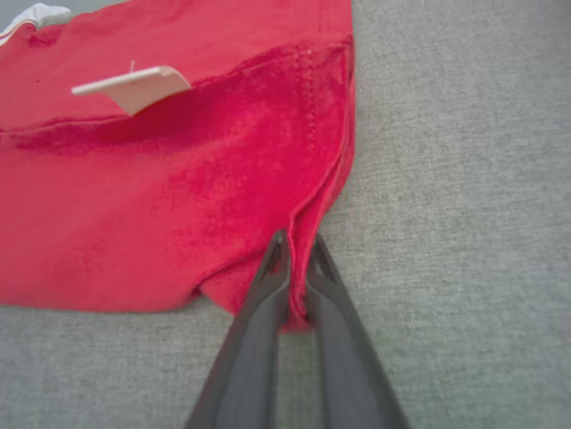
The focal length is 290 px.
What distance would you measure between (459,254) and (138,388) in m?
0.112

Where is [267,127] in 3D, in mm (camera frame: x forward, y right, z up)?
(115, -7, 34)

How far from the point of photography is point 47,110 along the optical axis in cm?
16.6

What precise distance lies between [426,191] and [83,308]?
0.438 feet

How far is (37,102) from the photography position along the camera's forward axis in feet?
0.580

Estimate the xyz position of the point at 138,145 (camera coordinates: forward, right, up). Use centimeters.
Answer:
(13.4, -6.7, 3.2)

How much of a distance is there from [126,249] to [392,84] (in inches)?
5.15

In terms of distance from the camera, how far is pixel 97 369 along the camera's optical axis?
0.100 meters

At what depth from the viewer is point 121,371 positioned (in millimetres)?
98

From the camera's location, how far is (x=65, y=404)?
0.319ft

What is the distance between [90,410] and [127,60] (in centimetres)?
18.7

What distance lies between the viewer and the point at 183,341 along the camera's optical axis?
0.320ft

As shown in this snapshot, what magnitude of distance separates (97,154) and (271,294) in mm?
118

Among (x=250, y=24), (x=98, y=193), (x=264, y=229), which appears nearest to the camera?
(x=264, y=229)

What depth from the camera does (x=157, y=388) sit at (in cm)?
9.3

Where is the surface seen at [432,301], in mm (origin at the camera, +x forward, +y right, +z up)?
(88, 45, -26)

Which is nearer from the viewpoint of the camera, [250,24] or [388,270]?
[388,270]

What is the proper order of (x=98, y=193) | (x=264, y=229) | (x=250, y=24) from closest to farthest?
(x=264, y=229) → (x=98, y=193) → (x=250, y=24)

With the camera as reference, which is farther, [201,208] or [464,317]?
[201,208]

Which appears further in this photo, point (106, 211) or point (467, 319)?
point (106, 211)

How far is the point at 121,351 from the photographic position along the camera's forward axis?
0.101 metres

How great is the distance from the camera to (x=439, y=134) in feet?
0.370

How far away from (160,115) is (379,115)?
9.2 cm
